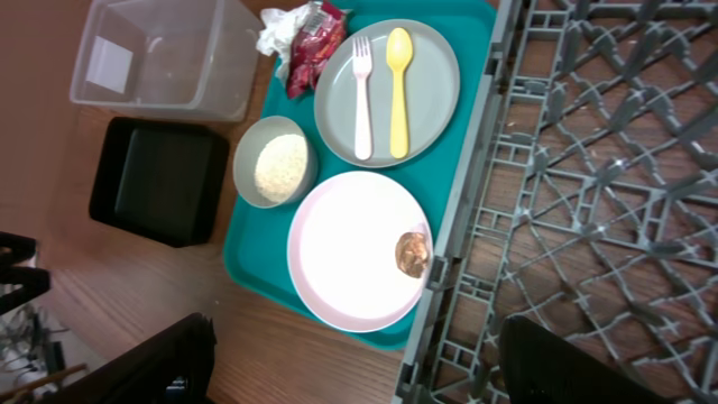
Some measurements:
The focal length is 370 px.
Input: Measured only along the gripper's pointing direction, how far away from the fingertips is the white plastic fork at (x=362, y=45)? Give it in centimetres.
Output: 43.3 centimetres
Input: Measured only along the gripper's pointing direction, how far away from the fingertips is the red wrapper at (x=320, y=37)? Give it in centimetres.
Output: 42.3 centimetres
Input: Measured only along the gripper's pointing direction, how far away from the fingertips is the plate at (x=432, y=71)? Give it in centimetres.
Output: 38.5 centimetres
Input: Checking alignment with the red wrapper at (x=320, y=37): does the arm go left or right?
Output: left
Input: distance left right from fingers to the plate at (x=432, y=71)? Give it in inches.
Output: right: 3.5 inches
